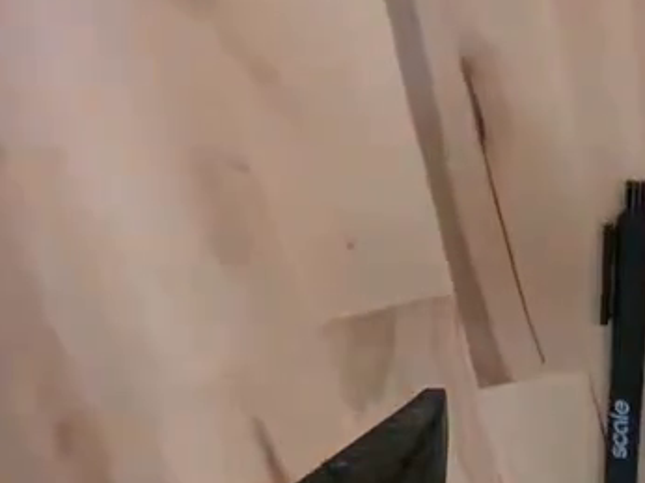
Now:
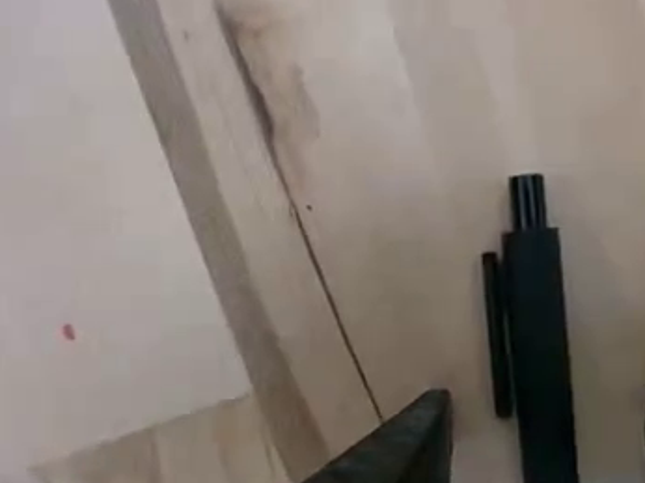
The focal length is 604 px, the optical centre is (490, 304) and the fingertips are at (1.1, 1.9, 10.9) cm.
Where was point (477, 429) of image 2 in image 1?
[586, 327]
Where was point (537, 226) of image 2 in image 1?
[640, 213]
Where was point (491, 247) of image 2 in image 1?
[610, 220]
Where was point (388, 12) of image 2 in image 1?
[562, 71]
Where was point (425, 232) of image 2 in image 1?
[569, 199]
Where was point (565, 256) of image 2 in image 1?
out of view
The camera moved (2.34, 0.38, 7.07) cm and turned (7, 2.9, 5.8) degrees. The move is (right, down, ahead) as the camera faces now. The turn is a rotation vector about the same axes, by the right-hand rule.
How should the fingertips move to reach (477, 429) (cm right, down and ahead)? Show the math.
Same point in image 1: (586, 327)
Lens distortion: small
Corrected for the turn = (586, 327) rotated by (-7, -2.9, -5.8) degrees = (561, 393)
Parallax in x = 561 - 477 = 84 px
Pixels from centre = 561 - 490 = 71 px
Depth = (focal length * move right - pixels from centre * move ahead) / parallax = (604 * 2.34 - 71 * 7.07) / 84 = (1413.36 - 501.97) / 84 = 911.39 / 84 = 10.8 cm
Right of the camera = (x - centre x) * depth / focal length = (477 - 490) * 10.8 / 604 = -0.2 cm
Down from the camera = (y - centre y) * depth / focal length = (429 - 304) * 10.8 / 604 = 2.2 cm
From the fingertips = (right, down, depth) - fingertips = (-0.2, 2.2, 10.8) - (1.1, 1.9, 10.9) = (-1.3, 0.3, -0.1) cm
If I closed now, would that point be between the fingertips? yes
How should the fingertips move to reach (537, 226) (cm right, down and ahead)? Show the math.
Same point in image 1: (640, 213)
Lens distortion: small
Corrected for the turn = (640, 213) rotated by (-7, -2.9, -5.8) degrees = (600, 275)
Parallax in x = 600 - 537 = 63 px
Pixels from centre = 600 - 490 = 110 px
Depth = (focal length * move right - pixels from centre * move ahead) / parallax = (604 * 2.34 - 110 * 7.07) / 63 = (1413.36 - 777.7) / 63 = 635.66 / 63 = 10.1 cm
Right of the camera = (x - centre x) * depth / focal length = (537 - 490) * 10.1 / 604 = 0.8 cm
Down from the camera = (y - centre y) * depth / focal length = (226 - 304) * 10.1 / 604 = -1.3 cm
From the fingertips = (right, down, depth) - fingertips = (0.8, -1.3, 10.1) - (1.1, 1.9, 10.9) = (-0.3, -3.2, -0.8) cm
If I closed now, would that point be between the fingertips? no
